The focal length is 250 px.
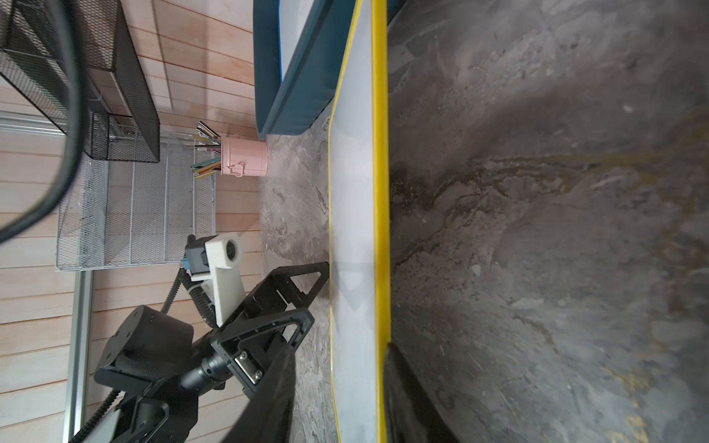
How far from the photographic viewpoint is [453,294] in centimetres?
15.7

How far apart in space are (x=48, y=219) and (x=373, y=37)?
88.6 cm

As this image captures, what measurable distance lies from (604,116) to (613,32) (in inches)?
1.12

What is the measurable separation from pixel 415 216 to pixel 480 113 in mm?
75

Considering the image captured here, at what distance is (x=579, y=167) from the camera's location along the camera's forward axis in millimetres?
102

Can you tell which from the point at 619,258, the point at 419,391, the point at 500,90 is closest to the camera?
the point at 419,391

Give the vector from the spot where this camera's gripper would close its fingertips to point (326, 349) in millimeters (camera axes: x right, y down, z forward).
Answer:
(-19, 115, 241)

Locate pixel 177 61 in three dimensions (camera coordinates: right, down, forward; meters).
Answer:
(-0.327, -0.295, 0.498)

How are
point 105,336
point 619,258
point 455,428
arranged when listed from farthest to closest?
point 105,336 > point 455,428 > point 619,258

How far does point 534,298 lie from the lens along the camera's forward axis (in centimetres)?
11.7

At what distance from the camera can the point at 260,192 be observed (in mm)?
787

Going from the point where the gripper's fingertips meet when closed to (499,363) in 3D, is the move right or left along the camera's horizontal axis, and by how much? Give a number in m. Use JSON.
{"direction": "right", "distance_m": 0.084}

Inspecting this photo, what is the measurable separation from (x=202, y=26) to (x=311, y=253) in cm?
42.1

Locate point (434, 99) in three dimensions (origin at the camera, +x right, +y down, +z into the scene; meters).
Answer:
(0.064, -0.076, 0.168)

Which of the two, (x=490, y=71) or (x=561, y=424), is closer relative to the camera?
(x=561, y=424)

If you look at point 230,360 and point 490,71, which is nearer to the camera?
point 490,71

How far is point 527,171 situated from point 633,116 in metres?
0.036

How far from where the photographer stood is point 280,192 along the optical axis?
56.0 centimetres

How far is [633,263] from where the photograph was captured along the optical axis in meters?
0.089

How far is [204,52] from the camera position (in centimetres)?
48.6

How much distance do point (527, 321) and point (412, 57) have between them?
17.6cm

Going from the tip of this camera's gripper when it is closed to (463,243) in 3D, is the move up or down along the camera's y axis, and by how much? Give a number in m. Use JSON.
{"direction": "up", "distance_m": 0.037}

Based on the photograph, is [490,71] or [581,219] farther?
[490,71]

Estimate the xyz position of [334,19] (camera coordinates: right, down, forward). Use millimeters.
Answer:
(-4, -137, 182)

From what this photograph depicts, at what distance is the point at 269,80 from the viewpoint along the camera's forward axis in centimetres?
39.1

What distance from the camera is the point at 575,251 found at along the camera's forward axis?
0.340ft

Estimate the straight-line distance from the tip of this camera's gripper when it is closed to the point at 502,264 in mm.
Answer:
96
